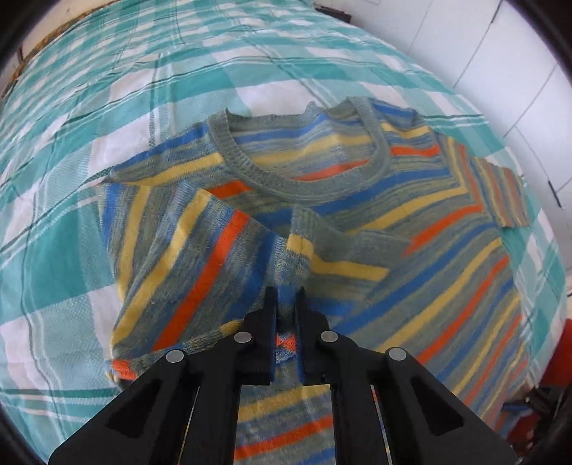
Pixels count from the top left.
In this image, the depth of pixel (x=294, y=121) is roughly 0.17 m.
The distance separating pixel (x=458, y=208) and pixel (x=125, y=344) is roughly 0.30 m.
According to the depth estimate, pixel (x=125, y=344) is 0.09 m from the camera.
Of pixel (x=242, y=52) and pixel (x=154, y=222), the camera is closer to pixel (x=154, y=222).
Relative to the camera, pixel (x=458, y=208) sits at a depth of 0.17 m.
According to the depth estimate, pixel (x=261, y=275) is 0.12 m from the camera.
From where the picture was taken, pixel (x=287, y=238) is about 0.13 m away.
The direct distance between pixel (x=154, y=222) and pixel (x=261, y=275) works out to 0.08 m.
